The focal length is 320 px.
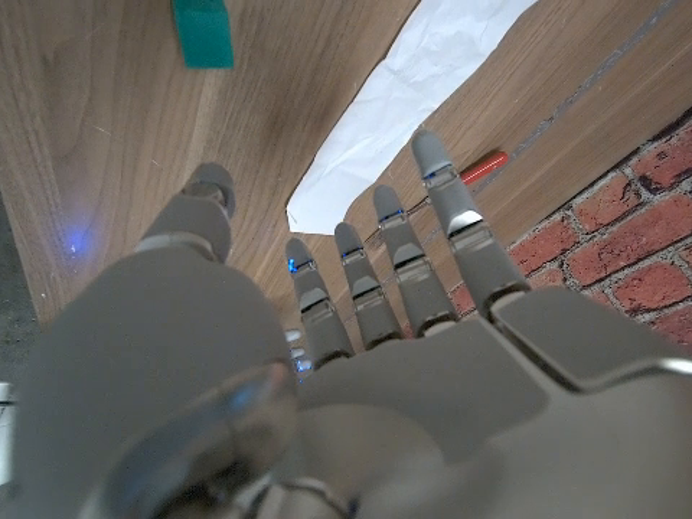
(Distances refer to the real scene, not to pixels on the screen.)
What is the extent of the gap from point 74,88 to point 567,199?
681 millimetres

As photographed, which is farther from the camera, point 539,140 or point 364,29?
point 539,140

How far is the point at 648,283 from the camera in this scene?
50.4 cm

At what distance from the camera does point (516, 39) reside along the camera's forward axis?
27.1 cm

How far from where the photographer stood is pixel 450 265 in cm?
65.0

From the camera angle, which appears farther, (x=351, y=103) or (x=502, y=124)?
(x=502, y=124)

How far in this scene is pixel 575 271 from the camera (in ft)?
1.900

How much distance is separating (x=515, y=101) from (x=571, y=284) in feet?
1.300

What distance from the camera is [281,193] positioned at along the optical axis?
31.6 cm

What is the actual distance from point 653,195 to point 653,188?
0.034 feet

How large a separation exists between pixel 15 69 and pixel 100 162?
0.062 meters

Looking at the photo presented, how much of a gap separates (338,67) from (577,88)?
0.919 ft

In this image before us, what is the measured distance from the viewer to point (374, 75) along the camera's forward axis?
0.249 meters

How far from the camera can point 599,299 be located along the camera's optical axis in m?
0.552

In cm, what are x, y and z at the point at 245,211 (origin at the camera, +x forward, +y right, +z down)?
(31.7, -9.9, -4.3)

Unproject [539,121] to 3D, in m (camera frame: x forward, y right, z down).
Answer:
(0.372, 0.222, -0.145)

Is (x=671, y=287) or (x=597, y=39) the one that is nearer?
(x=597, y=39)

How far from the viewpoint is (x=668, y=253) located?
1.599 ft

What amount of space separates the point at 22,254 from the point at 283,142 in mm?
232

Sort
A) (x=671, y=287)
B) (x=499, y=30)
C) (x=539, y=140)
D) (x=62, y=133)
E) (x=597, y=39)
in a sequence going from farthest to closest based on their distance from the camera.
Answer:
(x=671, y=287) → (x=539, y=140) → (x=597, y=39) → (x=499, y=30) → (x=62, y=133)

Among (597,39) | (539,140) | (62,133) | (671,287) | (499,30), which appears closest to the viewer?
(62,133)

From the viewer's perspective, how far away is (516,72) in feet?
0.988

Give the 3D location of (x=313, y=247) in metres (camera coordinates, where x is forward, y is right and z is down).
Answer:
(0.415, -0.042, -0.014)
